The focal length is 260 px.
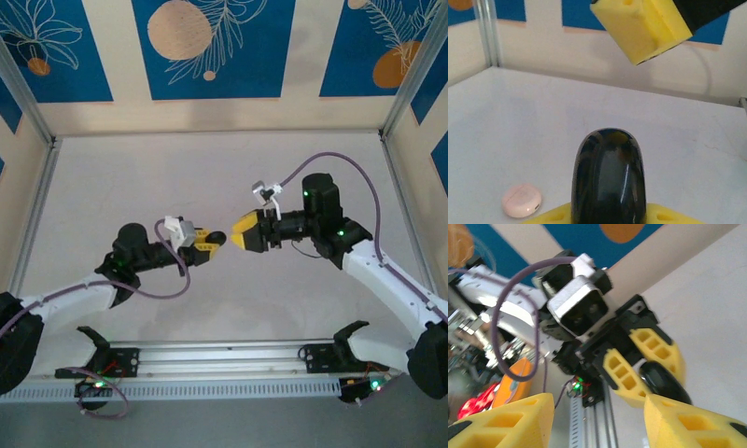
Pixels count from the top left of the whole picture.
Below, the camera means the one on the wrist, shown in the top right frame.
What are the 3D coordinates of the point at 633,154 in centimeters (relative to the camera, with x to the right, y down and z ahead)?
(1.0, 1.2, 7.0)

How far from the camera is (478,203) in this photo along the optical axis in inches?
13.74

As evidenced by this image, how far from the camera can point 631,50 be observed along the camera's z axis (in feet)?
0.350

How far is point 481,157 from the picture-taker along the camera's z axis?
433mm

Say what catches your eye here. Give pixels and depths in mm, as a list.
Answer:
- small round pink disc [521, 200]: 330 mm

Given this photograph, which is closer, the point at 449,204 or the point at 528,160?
the point at 449,204

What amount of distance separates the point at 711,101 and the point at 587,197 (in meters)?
0.697

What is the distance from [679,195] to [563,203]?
0.163 meters

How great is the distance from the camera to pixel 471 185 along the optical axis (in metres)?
0.378

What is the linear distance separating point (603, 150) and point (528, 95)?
1.941 feet

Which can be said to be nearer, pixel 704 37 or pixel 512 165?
pixel 512 165

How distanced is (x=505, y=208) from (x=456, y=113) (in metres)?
0.315

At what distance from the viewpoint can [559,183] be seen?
38.4 centimetres

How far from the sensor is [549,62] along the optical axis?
0.789 meters

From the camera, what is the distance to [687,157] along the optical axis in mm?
443

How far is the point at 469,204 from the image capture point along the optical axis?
1.141 feet

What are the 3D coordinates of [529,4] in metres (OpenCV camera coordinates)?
(-0.185, -0.294, 0.735)

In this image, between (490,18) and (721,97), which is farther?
(490,18)
